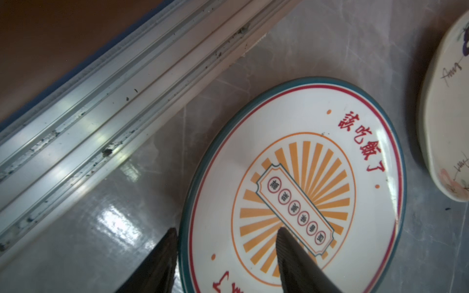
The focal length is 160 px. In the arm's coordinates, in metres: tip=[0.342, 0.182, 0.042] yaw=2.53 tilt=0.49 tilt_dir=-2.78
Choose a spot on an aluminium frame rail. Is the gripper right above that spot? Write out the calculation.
Aluminium frame rail: at (101, 114)
Going straight down, the gripper lands at: (217, 219)
Error right in the image ≈ -0.070 m
Error up in the image ≈ 0.067 m
Image right, in the arm's axes = (cos(yaw), sin(yaw)) = (cos(2.53), sin(2.53)) = (-0.819, 0.574)
Image up, in the arm's axes = (-sin(yaw), cos(yaw)) = (-0.574, -0.819)
Move = error right * image right + error up * image up = -0.070 * (-0.819, 0.574) + 0.067 * (-0.574, -0.819) = (0.019, -0.095) m
New position = tip + move = (0.342, 0.182) + (0.019, -0.095) = (0.361, 0.087) m
Distance to move = sqrt(0.019^2 + (-0.095)^2) = 0.097 m
Lined up (within 0.02 m)? 0.097 >= 0.02, so no
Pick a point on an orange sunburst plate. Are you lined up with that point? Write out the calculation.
Orange sunburst plate: at (304, 165)
Going straight down, the gripper lands at: (217, 219)
Error right in the image ≈ 0.073 m
Error up in the image ≈ 0.032 m
Image right, in the arm's axes = (cos(yaw), sin(yaw)) = (cos(2.53), sin(2.53)) = (-0.819, 0.574)
Image up, in the arm's axes = (-sin(yaw), cos(yaw)) = (-0.574, -0.819)
Move = error right * image right + error up * image up = 0.073 * (-0.819, 0.574) + 0.032 * (-0.574, -0.819) = (-0.078, 0.016) m
New position = tip + move = (0.342, 0.182) + (-0.078, 0.016) = (0.264, 0.198) m
Distance to move = sqrt((-0.078)^2 + 0.016^2) = 0.080 m
Lined up (within 0.02 m)? 0.080 >= 0.02, so no
